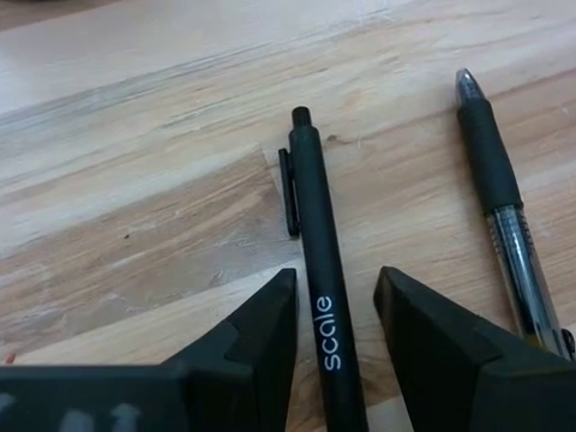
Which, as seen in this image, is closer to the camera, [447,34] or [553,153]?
[553,153]

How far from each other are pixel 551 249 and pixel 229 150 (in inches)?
4.03

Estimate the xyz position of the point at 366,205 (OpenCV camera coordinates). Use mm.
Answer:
(24, -3, 118)

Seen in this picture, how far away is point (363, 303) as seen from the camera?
10.7 cm

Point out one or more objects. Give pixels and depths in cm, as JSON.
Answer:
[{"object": "black pen", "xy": [321, 264], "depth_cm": 10.3}]

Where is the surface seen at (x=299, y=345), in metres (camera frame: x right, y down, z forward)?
(0.003, 0.035, 0.103)

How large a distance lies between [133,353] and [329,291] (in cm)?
5.6

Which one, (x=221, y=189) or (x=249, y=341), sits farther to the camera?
(x=221, y=189)

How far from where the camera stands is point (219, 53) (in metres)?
0.14

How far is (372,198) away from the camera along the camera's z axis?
119 millimetres

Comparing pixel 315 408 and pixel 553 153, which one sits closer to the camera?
pixel 315 408

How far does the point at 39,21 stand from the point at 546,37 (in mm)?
194

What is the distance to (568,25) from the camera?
5.55 inches

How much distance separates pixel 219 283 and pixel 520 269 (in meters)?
0.08

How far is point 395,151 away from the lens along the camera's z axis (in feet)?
0.41

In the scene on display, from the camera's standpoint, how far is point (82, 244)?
11.9cm

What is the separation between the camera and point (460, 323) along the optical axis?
70 mm

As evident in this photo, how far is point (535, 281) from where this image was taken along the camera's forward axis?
3.93 inches
